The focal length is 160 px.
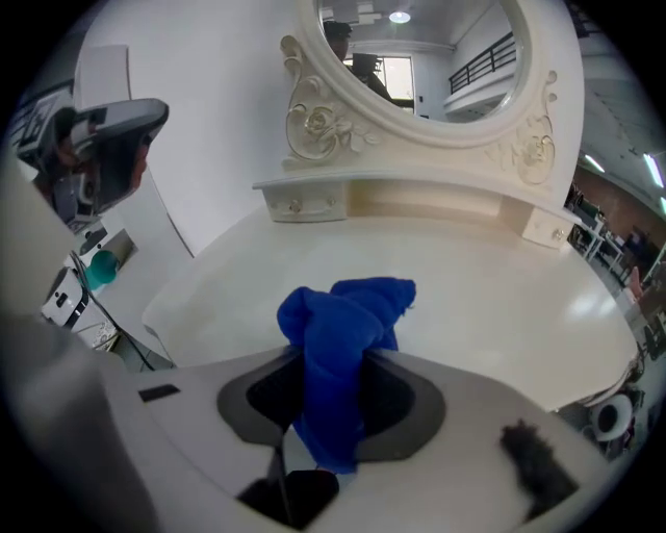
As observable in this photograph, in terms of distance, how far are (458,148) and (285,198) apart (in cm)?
37.1

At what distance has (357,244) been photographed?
0.233m

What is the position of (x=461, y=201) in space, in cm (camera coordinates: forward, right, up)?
(29.3, 29.8, 15.8)

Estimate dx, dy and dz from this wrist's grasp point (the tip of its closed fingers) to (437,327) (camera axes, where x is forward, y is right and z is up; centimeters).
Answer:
(1.9, 10.2, -0.2)

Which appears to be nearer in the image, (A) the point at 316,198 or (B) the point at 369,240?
(B) the point at 369,240

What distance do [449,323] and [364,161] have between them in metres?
0.341

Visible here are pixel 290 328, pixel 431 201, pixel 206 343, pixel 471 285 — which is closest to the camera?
pixel 290 328

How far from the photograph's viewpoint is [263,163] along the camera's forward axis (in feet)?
1.257

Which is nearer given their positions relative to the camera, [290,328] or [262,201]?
[290,328]

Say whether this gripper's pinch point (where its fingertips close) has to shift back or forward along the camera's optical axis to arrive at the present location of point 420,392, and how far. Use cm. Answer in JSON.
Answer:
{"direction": "back", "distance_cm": 5.9}

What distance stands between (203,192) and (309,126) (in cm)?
52.4

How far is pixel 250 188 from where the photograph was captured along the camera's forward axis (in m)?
0.444

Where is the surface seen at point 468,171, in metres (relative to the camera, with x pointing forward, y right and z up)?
(0.249, 0.295, 0.214)

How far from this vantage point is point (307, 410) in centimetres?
7.9

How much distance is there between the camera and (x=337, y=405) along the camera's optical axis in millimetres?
76

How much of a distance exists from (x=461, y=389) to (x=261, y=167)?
55.8 cm

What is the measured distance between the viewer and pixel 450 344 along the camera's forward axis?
111 mm

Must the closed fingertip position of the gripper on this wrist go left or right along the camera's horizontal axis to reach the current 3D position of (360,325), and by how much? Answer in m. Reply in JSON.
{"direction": "right", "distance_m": 0.023}

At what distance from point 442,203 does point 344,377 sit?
40.3 centimetres

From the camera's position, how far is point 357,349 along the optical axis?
0.281ft

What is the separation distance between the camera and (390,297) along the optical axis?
0.106 meters

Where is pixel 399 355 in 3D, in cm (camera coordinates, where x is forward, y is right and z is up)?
(8.2, 3.8, -5.2)

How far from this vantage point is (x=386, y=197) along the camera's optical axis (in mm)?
341

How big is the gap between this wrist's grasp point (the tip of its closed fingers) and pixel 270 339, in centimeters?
6.1

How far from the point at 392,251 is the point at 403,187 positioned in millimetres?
205

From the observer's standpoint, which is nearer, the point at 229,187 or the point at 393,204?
the point at 393,204

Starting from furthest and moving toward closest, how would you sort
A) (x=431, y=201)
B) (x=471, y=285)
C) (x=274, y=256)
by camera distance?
1. (x=431, y=201)
2. (x=274, y=256)
3. (x=471, y=285)
